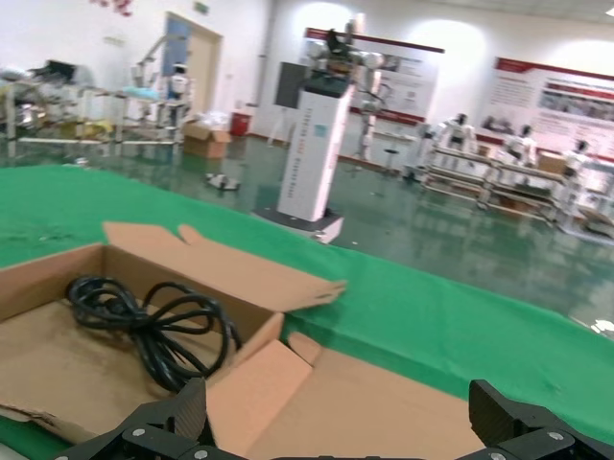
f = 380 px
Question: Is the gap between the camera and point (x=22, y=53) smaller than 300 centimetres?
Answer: No.

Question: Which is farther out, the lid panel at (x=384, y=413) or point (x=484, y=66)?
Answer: Point (x=484, y=66).

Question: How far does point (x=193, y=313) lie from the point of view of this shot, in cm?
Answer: Approx. 34.2 centimetres.

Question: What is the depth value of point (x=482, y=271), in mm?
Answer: Approx. 3334 millimetres.

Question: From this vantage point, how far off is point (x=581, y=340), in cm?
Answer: Approx. 58.4 centimetres.

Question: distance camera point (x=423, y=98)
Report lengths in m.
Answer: Approx. 6.180 metres.

